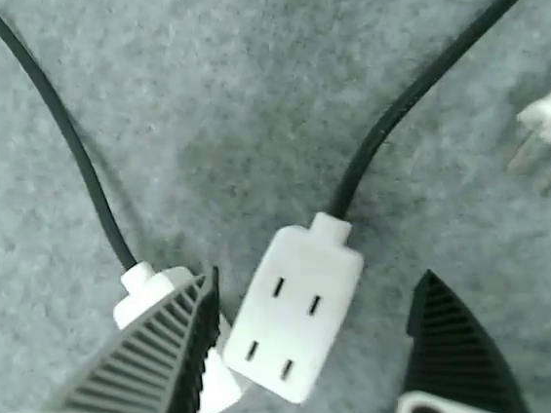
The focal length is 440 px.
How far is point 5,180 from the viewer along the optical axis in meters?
0.19

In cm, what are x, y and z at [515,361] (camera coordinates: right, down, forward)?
(6.9, 4.5, 12.9)

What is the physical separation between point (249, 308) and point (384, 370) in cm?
4.9

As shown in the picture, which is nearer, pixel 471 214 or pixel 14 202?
pixel 471 214

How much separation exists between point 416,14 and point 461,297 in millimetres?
87

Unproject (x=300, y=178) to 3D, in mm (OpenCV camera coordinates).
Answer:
(8, -9, 148)

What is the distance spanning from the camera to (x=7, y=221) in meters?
0.19

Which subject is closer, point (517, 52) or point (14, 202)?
point (517, 52)

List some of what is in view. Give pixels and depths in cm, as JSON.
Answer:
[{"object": "white outlet socket", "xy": [294, 316], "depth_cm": 12.6}, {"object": "thin black lead", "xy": [65, 134], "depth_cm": 17.6}]

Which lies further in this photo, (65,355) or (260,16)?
(65,355)

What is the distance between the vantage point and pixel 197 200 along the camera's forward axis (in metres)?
0.16

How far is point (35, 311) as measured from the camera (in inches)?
7.22

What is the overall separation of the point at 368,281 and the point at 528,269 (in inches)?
1.78

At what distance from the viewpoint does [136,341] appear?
0.300 feet

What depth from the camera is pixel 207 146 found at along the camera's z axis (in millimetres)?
158

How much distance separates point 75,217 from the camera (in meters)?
0.18

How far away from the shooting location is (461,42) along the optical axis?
13.1 centimetres

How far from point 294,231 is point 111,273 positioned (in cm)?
8.3
